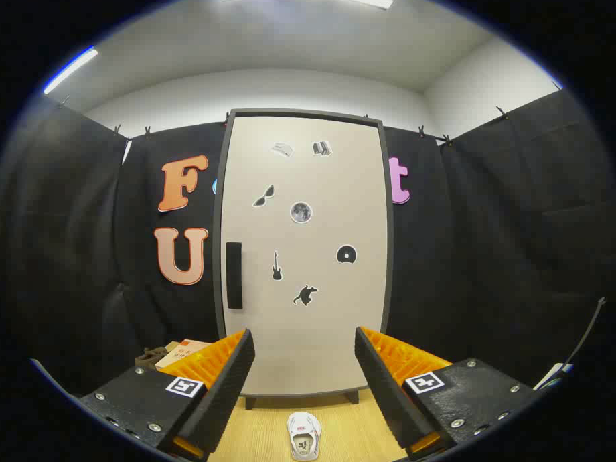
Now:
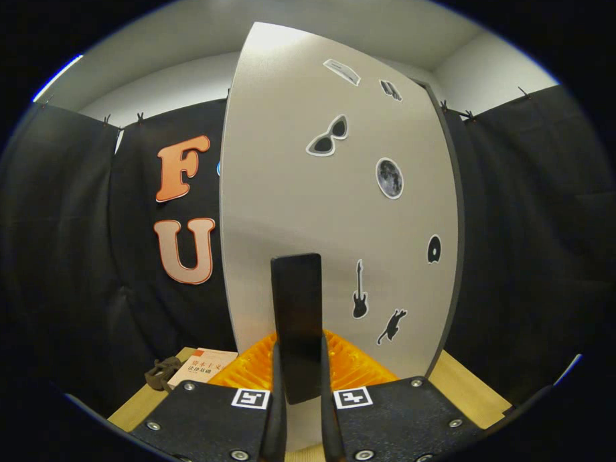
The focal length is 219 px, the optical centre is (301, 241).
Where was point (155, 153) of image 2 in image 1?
[159, 167]
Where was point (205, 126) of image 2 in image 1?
[204, 146]
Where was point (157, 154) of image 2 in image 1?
[161, 168]
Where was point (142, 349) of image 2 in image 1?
[132, 338]
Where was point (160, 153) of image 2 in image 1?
[164, 167]
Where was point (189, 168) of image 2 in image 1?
[188, 184]
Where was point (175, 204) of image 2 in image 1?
[174, 214]
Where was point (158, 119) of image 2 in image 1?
[163, 134]
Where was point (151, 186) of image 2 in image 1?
[154, 196]
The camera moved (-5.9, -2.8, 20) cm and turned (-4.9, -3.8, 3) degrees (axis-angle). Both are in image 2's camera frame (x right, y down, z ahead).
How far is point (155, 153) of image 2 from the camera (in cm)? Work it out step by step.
In image 1: (159, 167)
Lens distortion: too large to triangulate
Depth ≈ 78.1 cm
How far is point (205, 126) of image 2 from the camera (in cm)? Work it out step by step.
In image 1: (204, 146)
Lens distortion: too large to triangulate
Depth ≈ 77.9 cm
